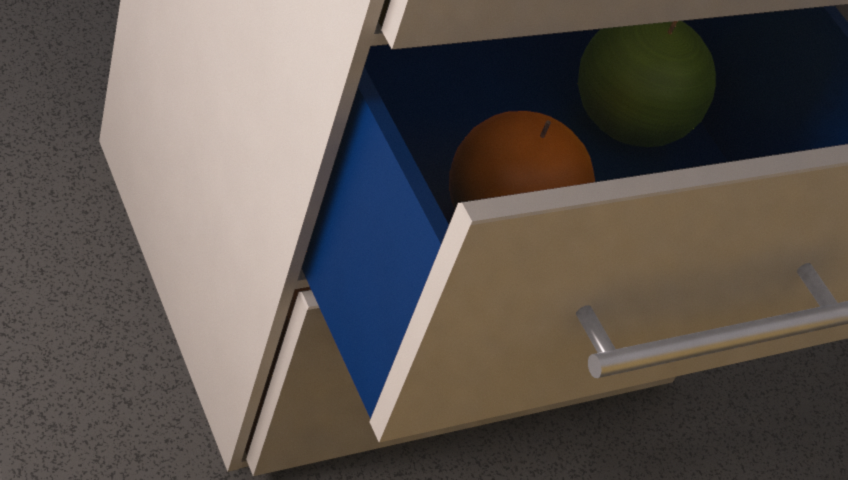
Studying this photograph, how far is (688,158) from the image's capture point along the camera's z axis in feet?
3.053

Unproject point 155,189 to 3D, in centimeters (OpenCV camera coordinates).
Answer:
(-16.5, -3.1, 96.4)

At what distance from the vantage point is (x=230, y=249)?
856mm

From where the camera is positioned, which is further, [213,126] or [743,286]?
[213,126]

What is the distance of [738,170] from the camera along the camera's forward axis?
69.0 centimetres

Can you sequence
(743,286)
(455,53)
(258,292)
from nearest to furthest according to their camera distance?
(743,286) < (258,292) < (455,53)

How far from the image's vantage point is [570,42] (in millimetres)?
975

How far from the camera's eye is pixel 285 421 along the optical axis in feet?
2.870

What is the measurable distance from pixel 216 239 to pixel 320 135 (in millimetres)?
173

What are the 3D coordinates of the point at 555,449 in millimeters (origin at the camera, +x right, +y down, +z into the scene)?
(83, 132, 990)

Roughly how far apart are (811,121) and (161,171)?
383mm

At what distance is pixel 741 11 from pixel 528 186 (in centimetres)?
13.5

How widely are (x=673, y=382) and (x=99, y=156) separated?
0.415 meters

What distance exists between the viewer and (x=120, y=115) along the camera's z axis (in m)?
1.008

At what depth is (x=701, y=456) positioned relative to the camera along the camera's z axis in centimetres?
101.6

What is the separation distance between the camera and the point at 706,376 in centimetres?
106.4

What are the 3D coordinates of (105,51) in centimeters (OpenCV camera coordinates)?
(-22.8, -13.5, 112.1)

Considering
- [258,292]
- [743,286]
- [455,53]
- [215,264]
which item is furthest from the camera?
[455,53]

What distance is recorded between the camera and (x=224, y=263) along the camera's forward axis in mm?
868

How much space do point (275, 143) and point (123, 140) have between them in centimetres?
26.5

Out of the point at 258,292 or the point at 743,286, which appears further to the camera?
the point at 258,292

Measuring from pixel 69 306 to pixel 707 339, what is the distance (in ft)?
1.398

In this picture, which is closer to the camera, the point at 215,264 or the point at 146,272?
the point at 215,264
